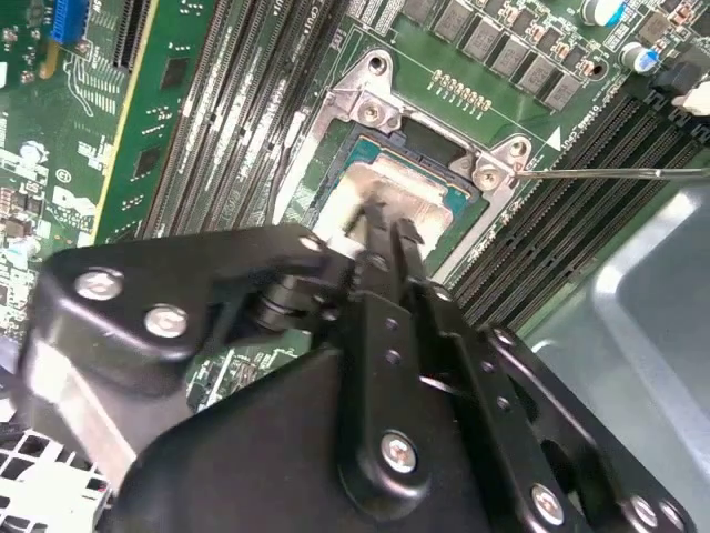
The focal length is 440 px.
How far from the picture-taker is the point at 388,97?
0.139 m

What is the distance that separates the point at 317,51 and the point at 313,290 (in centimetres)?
7.7

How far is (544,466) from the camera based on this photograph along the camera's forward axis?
7.4 cm

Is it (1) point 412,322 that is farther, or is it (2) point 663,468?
(2) point 663,468

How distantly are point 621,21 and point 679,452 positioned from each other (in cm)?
12.8

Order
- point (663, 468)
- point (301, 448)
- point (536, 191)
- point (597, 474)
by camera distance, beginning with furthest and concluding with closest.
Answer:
point (536, 191) → point (663, 468) → point (597, 474) → point (301, 448)

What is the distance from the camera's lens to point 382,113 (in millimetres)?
141

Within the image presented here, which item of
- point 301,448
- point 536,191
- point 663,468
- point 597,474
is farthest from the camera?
point 536,191

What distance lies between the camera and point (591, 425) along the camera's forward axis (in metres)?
0.099

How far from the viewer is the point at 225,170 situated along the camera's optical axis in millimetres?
155

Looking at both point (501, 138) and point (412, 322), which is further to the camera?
point (501, 138)

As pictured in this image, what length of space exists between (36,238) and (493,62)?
0.183 meters

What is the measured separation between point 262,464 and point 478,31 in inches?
5.04

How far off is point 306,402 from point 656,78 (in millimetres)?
137

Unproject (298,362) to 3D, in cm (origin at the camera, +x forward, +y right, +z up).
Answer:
(8.0, -1.0, -1.8)

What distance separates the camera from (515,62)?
133 mm

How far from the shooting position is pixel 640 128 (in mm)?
144

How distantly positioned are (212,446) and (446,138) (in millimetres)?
122

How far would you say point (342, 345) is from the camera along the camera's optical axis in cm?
9.0

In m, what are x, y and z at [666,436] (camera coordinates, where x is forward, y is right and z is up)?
(0.133, 0.095, -0.053)

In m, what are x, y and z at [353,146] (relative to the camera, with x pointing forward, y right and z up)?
(0.148, 0.000, 0.040)

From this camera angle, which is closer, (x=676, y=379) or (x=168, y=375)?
(x=168, y=375)

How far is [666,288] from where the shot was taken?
15.5cm
